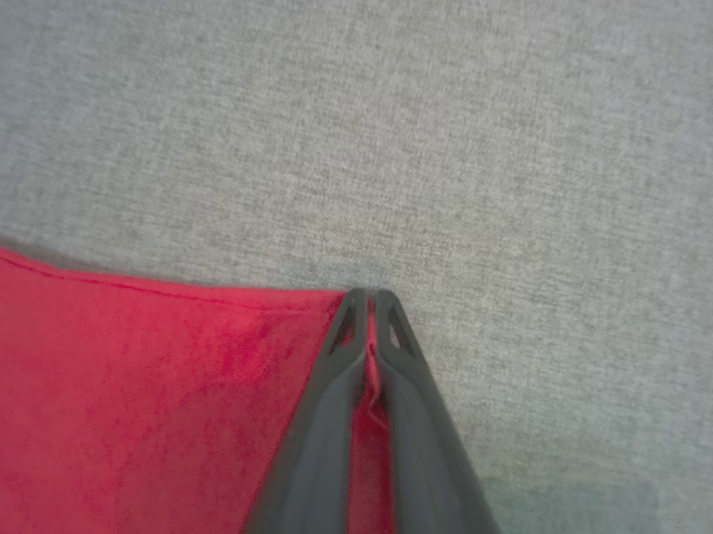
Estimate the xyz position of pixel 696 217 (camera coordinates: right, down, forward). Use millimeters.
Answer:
(102, -15, 105)

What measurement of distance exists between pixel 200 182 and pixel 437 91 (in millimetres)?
72

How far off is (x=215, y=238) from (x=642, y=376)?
126 millimetres

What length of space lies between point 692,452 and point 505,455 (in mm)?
57

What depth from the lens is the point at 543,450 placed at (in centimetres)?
10.0

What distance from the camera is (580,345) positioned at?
0.101 m

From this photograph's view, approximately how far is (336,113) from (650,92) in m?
0.097

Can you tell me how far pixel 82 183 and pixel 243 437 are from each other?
0.082 m

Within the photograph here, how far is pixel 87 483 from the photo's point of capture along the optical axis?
0.298 ft

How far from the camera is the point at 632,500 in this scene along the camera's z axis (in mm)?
100

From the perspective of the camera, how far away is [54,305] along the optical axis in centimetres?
9.2

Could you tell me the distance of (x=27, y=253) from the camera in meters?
0.098

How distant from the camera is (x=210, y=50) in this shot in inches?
4.08

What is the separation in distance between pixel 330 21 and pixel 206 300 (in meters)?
0.088

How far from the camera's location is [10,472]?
9.0cm

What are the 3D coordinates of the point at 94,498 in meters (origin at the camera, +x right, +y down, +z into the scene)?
(-0.067, 0.060, 0.091)

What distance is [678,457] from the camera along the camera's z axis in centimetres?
10.1

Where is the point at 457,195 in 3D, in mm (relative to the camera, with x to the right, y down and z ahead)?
(29, -20, 103)
